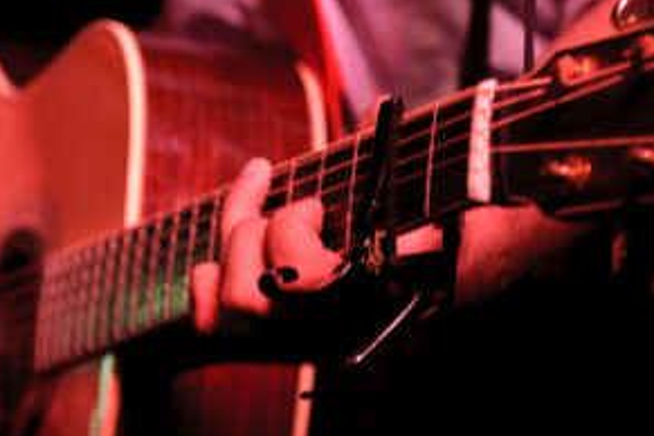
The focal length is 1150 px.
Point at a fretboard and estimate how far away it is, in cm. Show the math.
Pixel: (192, 232)
Endpoints: (39, 322), (466, 138)
Span in the image = sqrt((466 - 39)**2 + (322 - 138)**2) = 465 px
True span ~ 25.5 cm
Distance = focal length * true span / span in the image = 1150 * 25.5 / 465 = 63.1 cm
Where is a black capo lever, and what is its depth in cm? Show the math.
Pixel: (376, 266)
Endpoints: (342, 380), (401, 100)
Span in the image = sqrt((401 - 342)**2 + (380 - 100)**2) = 286 px
True span ~ 12.5 cm
Distance = focal length * true span / span in the image = 1150 * 12.5 / 286 = 50.3 cm
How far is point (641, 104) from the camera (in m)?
0.453
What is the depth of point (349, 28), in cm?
75.8
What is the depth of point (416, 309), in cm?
50.0
